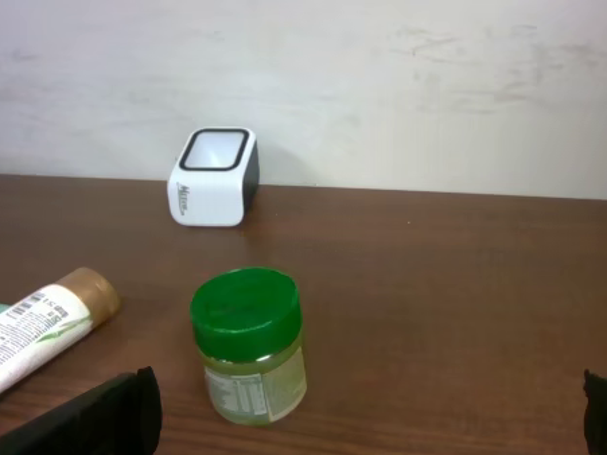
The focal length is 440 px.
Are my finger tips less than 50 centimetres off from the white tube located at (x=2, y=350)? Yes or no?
Yes.
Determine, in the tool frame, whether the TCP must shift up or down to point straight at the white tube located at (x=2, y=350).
Down.
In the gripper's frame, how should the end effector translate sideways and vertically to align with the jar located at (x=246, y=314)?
6.7 centimetres left; 7.4 centimetres down.
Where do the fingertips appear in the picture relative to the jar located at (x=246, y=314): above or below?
Below.
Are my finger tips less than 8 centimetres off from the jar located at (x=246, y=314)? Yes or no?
No.
